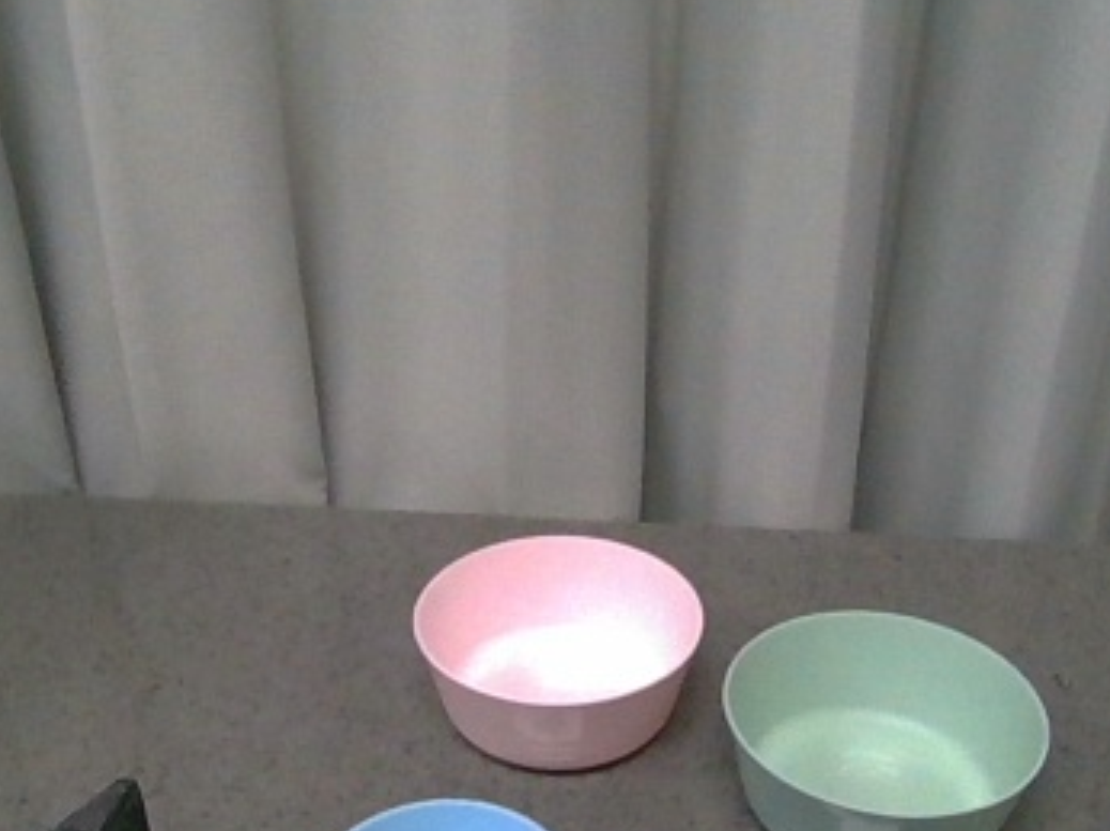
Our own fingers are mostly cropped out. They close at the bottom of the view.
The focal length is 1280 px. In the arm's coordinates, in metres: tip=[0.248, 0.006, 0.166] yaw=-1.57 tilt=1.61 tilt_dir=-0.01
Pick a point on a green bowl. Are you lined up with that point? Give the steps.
Green bowl: at (887, 736)
Going straight down, the gripper lands: below the image
Offset right in the image ≈ 0.126 m
Offset up in the image ≈ 0.347 m
Image right, in the arm's axes = (cos(yaw), sin(yaw)) = (cos(-1.57), sin(-1.57)) = (0.001, -1.000)
Image up, in the arm's axes = (-sin(yaw), cos(yaw)) = (1.000, 0.001)
Move = offset right * image right + offset up * image up = 0.126 * (0.001, -1.000) + 0.347 * (1.000, 0.001) = (0.347, -0.126) m
Goal = tip + move = (0.248, 0.006) + (0.347, -0.126) = (0.595, -0.120) m
Distance to move = sqrt(0.347^2 + (-0.126)^2) = 0.369 m
Lined up (within 0.02 m)? 0.369 >= 0.02, so no
